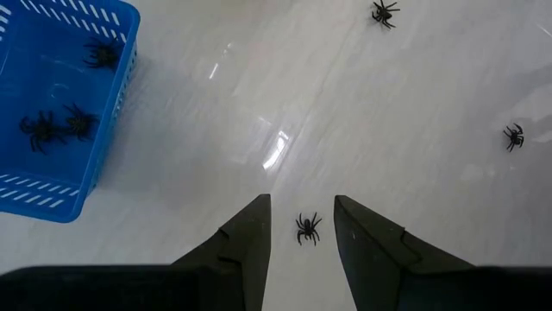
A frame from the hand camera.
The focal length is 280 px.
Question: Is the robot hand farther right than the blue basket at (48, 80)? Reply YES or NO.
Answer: YES

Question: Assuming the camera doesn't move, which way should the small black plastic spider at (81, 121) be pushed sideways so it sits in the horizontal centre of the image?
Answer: right

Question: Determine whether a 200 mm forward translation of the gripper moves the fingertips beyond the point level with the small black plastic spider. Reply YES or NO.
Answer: YES

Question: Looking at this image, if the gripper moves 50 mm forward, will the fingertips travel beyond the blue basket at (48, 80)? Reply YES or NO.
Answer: NO

